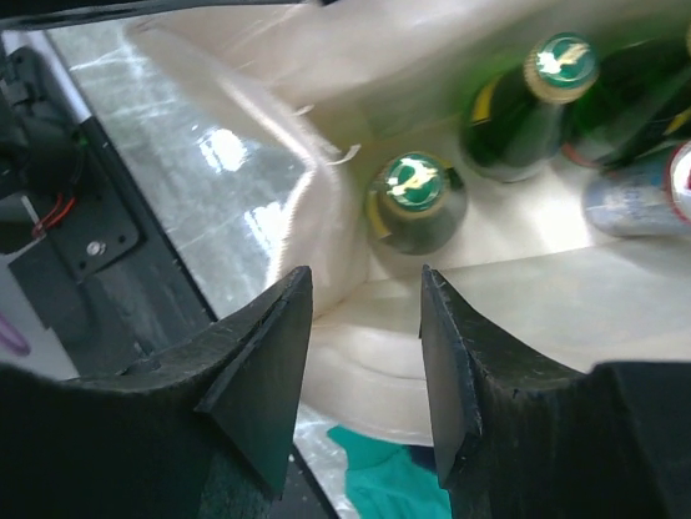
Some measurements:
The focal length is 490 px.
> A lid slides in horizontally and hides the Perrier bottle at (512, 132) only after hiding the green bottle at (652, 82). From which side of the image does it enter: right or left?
Right
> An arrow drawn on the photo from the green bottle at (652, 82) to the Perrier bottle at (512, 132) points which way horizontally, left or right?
Left
